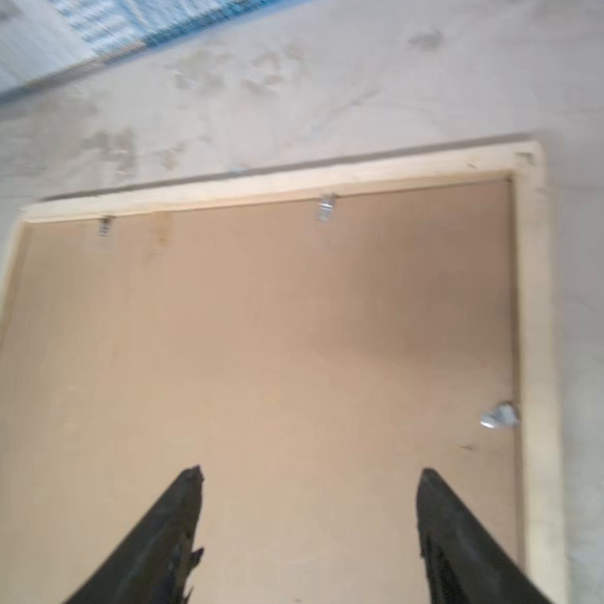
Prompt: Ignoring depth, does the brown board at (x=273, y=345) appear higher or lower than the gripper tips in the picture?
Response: Higher.

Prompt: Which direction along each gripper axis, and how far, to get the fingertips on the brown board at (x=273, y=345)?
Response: Left: 20 millimetres, down: 44 millimetres, forward: 131 millimetres.

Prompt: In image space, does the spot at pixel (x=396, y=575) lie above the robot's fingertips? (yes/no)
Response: No.

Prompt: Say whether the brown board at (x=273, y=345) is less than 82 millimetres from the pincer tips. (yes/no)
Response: No.

